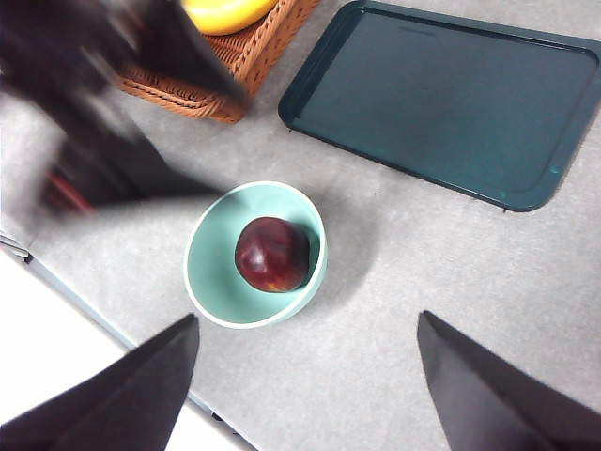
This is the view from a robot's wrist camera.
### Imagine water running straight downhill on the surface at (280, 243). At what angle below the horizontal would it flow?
44°

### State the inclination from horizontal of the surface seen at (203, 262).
75°

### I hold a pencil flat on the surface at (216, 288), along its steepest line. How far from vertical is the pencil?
18°

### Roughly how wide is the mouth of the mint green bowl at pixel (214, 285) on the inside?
0.103 m

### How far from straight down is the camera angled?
30°

